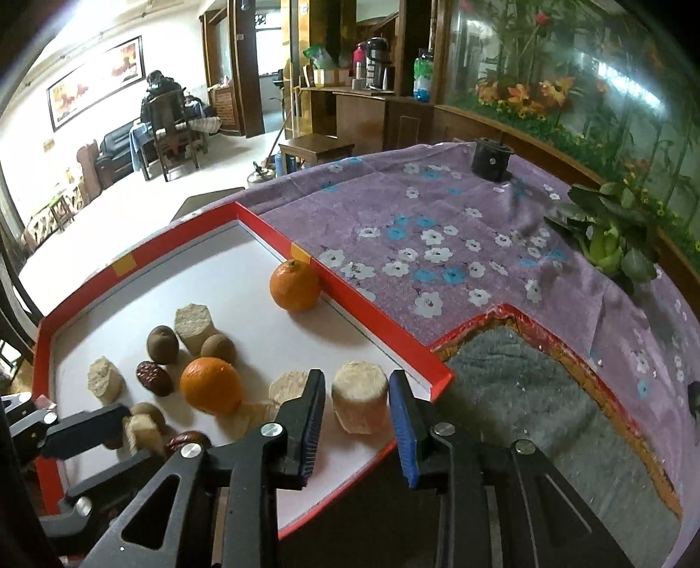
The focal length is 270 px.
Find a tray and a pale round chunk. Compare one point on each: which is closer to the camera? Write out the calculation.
Tray: pixel (217, 259), depth ≈ 22.1 cm
Pale round chunk: pixel (361, 385), depth ≈ 10.8 cm
Depths: 10.8 < 22.1
Closer: pale round chunk
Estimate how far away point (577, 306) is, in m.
0.203
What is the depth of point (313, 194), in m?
0.306
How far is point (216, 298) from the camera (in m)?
0.191
